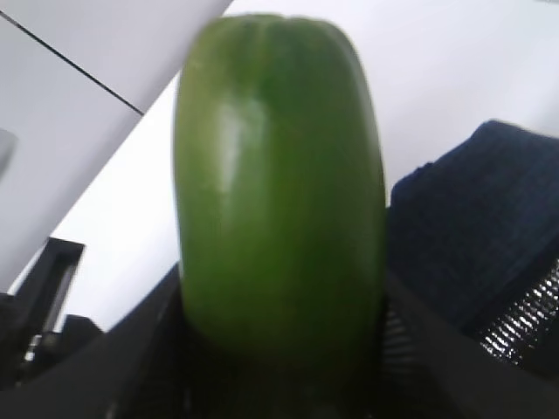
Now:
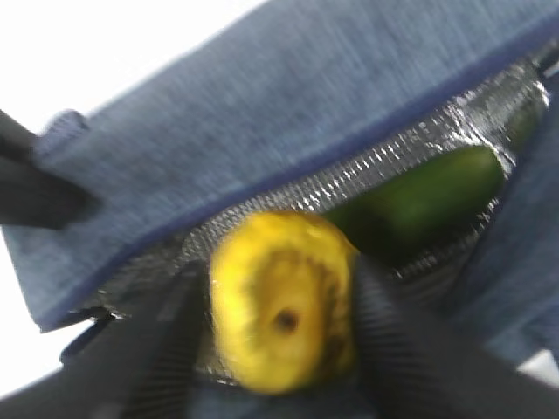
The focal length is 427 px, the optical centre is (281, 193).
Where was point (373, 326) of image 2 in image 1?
on the gripper
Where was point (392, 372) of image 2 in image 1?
on the gripper
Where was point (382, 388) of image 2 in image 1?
on the gripper
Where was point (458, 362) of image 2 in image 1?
on the gripper
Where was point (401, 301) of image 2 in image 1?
on the gripper
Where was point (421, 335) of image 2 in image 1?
on the gripper
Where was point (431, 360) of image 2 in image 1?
on the gripper
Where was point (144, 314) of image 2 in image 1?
on the gripper
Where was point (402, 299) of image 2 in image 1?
on the gripper
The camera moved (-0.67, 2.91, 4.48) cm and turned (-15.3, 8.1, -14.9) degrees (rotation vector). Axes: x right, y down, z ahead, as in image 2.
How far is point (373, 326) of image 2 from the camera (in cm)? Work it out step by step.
Match in image 1: it moves with the camera, so can't triangulate
Estimated depth ≈ 10.0 cm
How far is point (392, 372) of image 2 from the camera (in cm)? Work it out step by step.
Match in image 1: it moves with the camera, so can't triangulate
Estimated depth ≈ 8.8 cm
